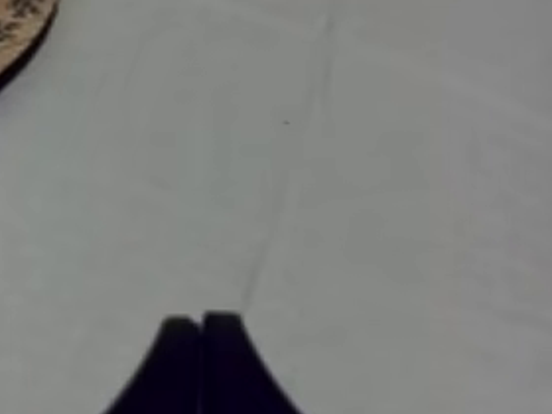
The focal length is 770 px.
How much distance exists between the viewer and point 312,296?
1.089ft

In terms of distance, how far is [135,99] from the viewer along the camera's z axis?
381mm

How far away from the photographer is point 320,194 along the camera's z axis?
1.219ft

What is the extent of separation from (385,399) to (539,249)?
0.448 ft

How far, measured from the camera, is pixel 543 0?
575 mm

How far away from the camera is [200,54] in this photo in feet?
1.372

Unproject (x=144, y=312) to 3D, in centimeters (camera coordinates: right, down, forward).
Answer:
(-5.2, 4.2, 30.1)

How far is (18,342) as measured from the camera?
10.89 inches

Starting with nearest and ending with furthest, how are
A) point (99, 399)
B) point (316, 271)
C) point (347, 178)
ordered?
point (99, 399) < point (316, 271) < point (347, 178)

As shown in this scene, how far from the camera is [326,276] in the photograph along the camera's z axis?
341 mm

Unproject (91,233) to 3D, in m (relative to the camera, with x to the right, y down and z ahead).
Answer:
(-0.078, 0.012, 0.319)

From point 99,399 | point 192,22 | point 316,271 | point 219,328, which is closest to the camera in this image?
point 219,328

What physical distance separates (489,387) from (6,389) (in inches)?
7.94

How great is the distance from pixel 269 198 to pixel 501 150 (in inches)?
6.14

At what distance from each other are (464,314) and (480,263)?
0.035 metres

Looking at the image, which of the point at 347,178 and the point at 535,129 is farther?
the point at 535,129

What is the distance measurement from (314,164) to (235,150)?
0.133 ft

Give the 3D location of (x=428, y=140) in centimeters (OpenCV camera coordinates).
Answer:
(8.5, -3.6, 42.2)

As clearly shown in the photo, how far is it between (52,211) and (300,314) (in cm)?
11.5

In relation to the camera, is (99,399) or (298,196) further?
(298,196)

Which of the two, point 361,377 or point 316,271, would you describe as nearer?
point 361,377

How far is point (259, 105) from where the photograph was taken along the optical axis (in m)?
0.402

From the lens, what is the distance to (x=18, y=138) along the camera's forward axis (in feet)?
1.129
